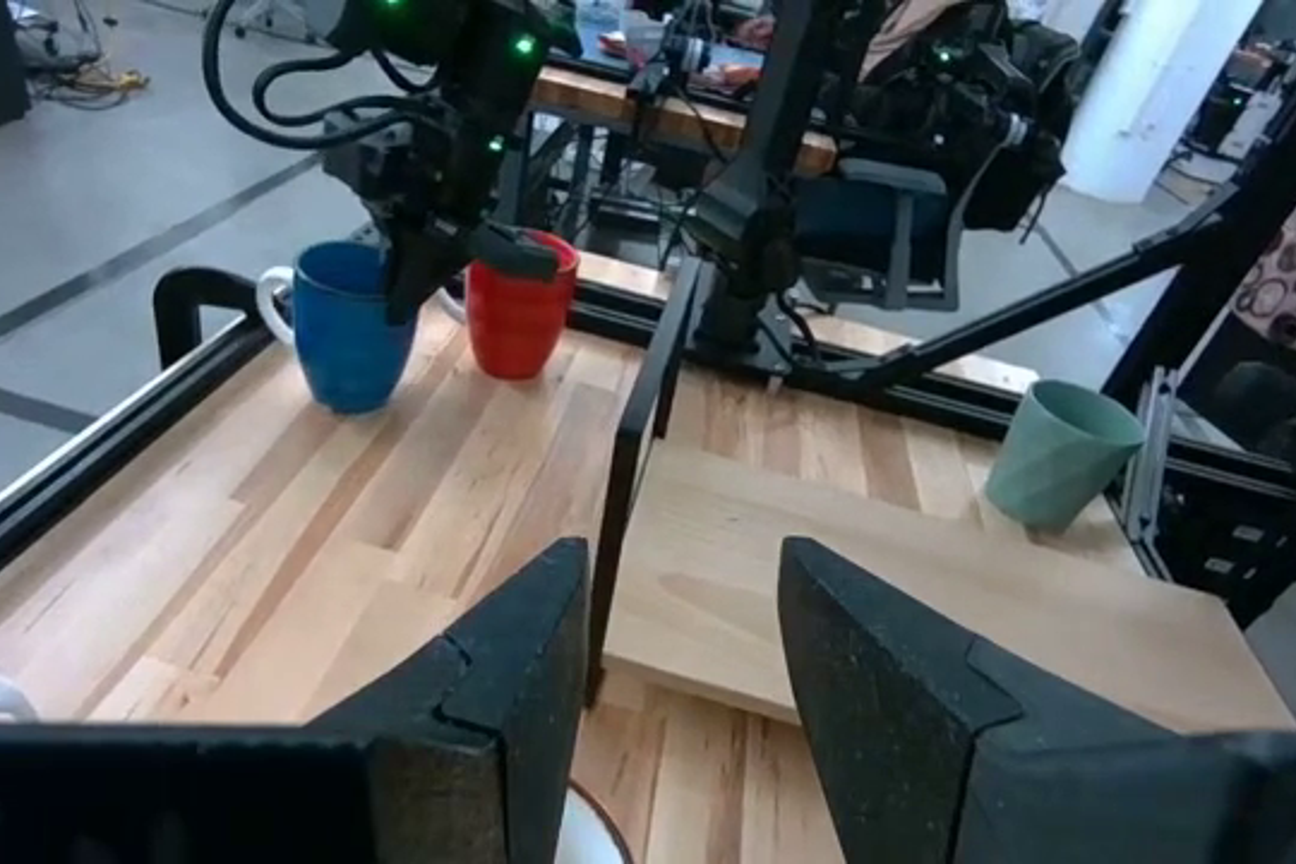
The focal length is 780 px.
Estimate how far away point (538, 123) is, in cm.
186.9
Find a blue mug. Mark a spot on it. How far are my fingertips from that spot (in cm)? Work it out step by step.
Where the fingertips would meet: at (696, 574), depth ≈ 11.0 cm
Blue mug: at (354, 325), depth ≈ 52.2 cm
Forward = object depth - fingertip depth = 52.2 - 11.0 = 41.2 cm
Right of the fingertips ≈ -19.2 cm
Down from the fingertips ≈ -9.5 cm
Total distance = √(forward² + right² + down²) = √(41.2² + (-19.2)² + (-9.5)²) = 46.4 cm
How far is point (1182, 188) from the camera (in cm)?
500.9
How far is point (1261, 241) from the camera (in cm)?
60.6
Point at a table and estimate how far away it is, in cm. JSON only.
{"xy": [308, 517], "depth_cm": 48.6}
